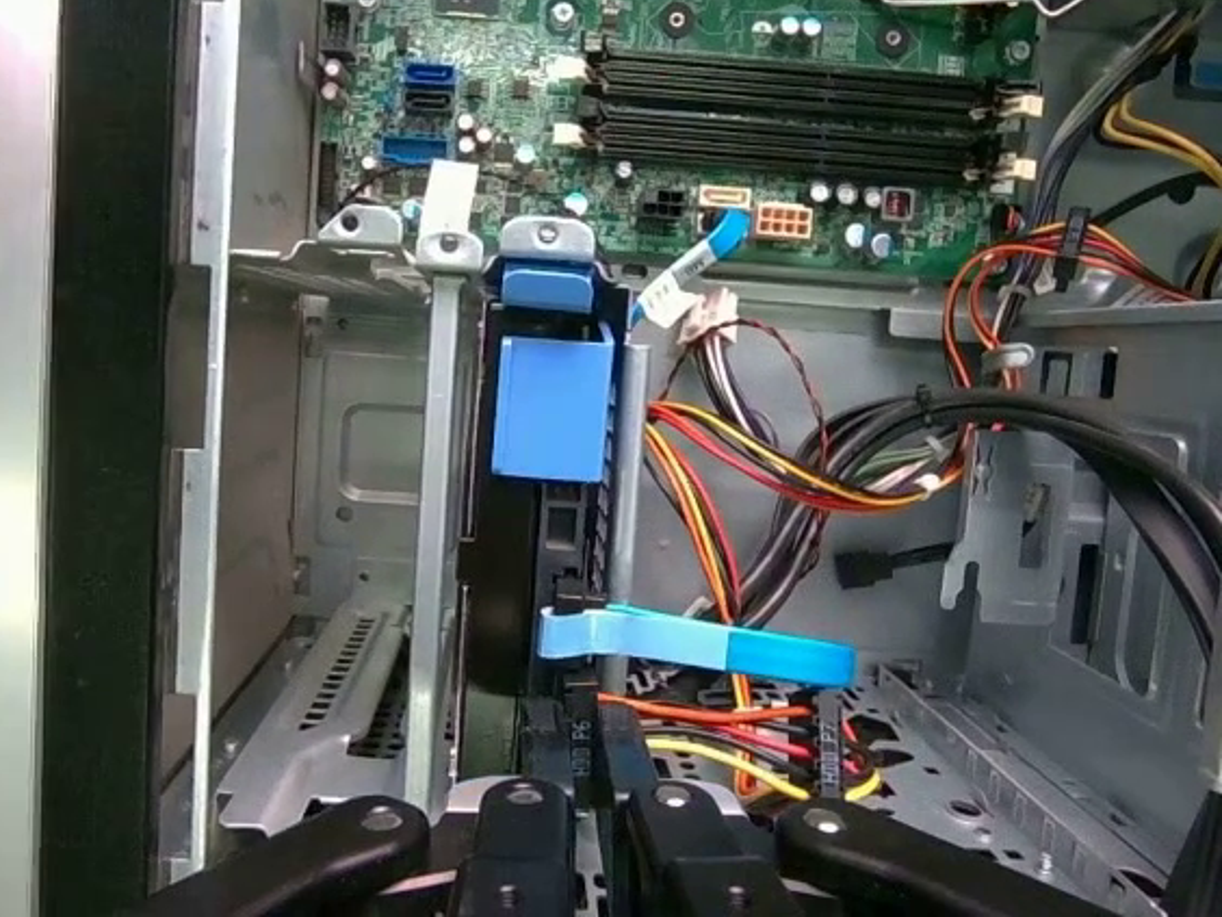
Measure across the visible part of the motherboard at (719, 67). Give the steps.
Physical span ≈ 23.6 cm
Opposite edges: (322, 45), (1030, 85)
Span in the image = sqrt((1030 - 322)^2 + (85 - 45)^2) = 709 px
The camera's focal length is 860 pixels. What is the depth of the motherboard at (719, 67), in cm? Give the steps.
Distance = focal length * physical span / span in the image = 860 * 23.6 / 709 = 28.6 cm
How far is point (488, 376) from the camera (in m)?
0.16
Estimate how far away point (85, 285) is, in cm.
14.1
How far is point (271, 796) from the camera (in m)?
0.17
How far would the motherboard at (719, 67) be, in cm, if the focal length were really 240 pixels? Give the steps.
Distance = focal length * physical span / span in the image = 240 * 23.6 / 709 = 8.0 cm
